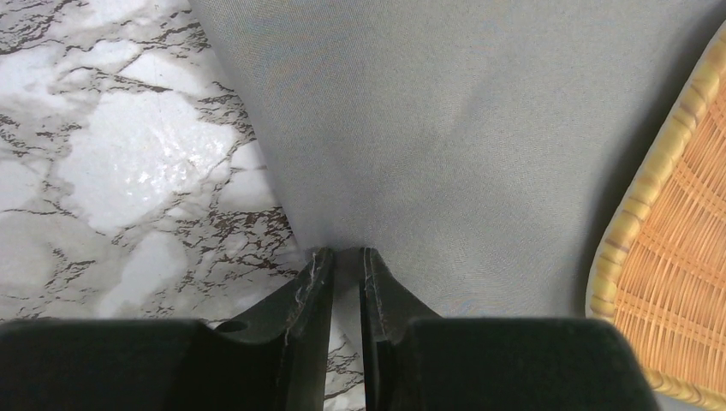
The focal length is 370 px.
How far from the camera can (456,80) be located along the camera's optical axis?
0.143 metres

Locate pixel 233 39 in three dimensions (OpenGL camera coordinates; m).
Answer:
(-0.045, 0.057, -0.124)

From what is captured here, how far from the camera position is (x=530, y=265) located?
0.551 ft

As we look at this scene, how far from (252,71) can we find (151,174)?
0.166ft

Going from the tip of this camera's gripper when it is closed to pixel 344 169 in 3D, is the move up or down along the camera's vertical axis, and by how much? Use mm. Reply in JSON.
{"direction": "up", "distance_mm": 34}

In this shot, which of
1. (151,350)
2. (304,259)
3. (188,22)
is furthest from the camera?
(304,259)

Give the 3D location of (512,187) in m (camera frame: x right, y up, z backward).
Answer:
(0.062, 0.010, -0.156)

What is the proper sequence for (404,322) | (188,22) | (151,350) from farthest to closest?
(188,22) > (404,322) > (151,350)

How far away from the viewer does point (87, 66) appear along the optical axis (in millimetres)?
118

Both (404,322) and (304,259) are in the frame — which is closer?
(404,322)

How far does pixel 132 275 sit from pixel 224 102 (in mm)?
72

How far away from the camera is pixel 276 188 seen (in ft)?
0.461

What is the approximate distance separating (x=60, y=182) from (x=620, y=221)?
0.216 meters

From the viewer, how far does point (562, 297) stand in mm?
176

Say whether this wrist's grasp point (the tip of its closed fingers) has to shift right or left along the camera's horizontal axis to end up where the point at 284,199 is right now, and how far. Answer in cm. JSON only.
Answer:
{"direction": "left", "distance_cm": 2.4}

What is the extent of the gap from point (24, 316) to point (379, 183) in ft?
0.442

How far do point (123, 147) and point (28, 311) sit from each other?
6.7 cm

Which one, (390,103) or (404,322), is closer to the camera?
(404,322)

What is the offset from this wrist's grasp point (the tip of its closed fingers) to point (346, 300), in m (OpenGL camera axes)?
(-0.001, -0.019, -0.004)

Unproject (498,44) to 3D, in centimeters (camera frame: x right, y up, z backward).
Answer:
(5.2, 6.5, -14.5)

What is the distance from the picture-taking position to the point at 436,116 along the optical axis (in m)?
0.143

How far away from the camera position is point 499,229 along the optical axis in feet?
0.523

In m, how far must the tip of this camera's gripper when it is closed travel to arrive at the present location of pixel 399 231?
0.023

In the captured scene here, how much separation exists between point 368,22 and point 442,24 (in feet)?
0.093

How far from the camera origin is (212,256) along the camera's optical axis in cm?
14.1

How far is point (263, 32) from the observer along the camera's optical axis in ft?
0.410
